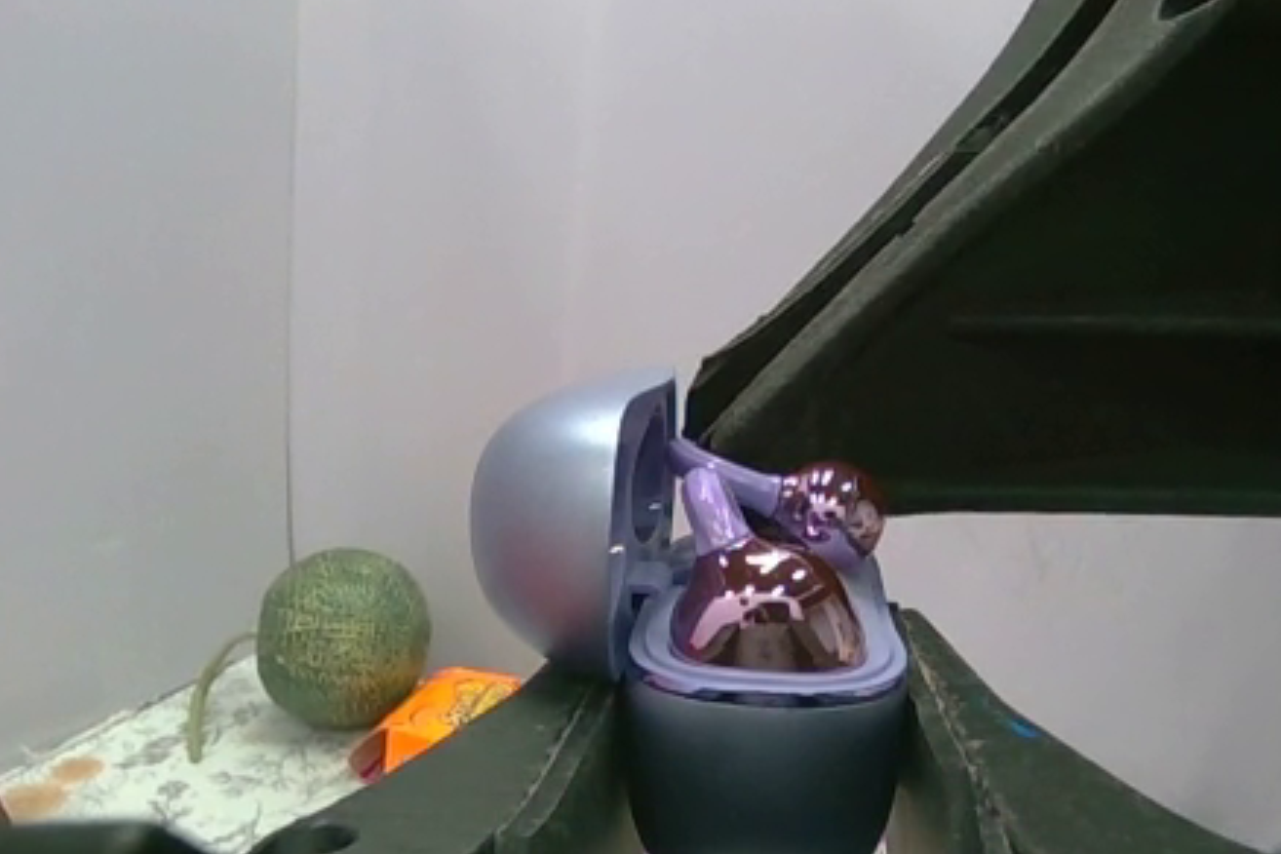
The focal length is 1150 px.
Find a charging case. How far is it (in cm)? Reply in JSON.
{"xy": [758, 773], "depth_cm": 10.0}
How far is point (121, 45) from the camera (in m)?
0.71
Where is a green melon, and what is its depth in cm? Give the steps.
Location: (343, 627)
Edges: (289, 569), (317, 728)
Size in pixels = sqrt((317 - 289)**2 + (728 - 569)**2) = 161 px
Actual size ~ 10.7 cm
Distance from the camera = focal length * actual size / size in pixels = 1150 * 10.7 / 161 = 76.4 cm
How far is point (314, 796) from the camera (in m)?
0.72
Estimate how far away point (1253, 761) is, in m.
0.75
